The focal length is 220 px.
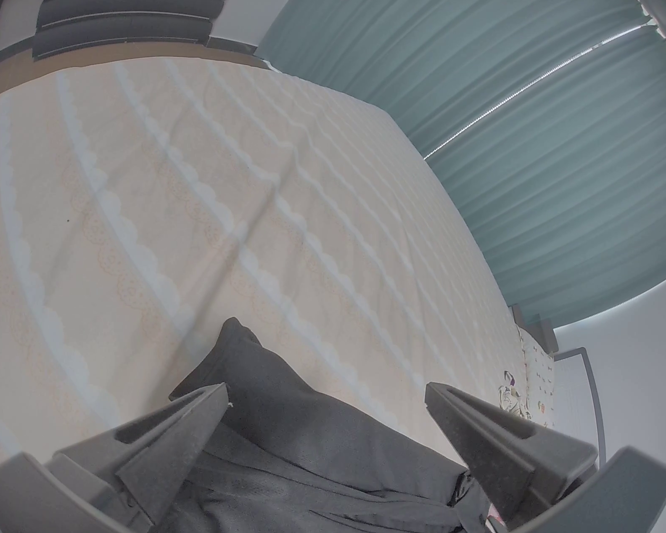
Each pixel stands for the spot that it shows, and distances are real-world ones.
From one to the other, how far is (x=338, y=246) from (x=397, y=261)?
0.130m

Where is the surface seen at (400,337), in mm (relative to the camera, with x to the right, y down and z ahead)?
(90, 93, 273)

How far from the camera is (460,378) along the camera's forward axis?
350 mm

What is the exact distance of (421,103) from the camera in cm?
116.4

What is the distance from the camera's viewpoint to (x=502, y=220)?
48.99 inches

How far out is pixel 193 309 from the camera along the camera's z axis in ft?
0.436

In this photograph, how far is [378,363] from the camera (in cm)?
22.7

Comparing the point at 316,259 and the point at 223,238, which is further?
the point at 316,259

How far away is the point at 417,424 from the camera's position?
0.228 m

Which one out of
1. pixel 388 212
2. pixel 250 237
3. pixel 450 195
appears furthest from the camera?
pixel 450 195

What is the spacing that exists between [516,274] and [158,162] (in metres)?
1.944

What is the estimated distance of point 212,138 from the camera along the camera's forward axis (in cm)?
20.7

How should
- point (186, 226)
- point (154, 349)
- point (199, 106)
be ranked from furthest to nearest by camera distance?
1. point (199, 106)
2. point (186, 226)
3. point (154, 349)

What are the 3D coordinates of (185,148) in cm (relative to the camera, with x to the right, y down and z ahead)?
(-14.6, -12.2, 17.8)

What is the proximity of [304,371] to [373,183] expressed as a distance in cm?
37.2

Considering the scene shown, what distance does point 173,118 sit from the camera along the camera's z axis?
0.588 feet

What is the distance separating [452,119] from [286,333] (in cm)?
156.6

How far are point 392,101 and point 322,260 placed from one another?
5.094 feet

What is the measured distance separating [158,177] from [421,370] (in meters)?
0.377

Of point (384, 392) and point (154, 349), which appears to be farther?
point (384, 392)

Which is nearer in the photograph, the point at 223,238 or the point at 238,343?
the point at 238,343

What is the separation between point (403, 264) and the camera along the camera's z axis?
355 mm

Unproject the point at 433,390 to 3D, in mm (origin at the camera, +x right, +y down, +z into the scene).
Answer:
(44, 53, 82)
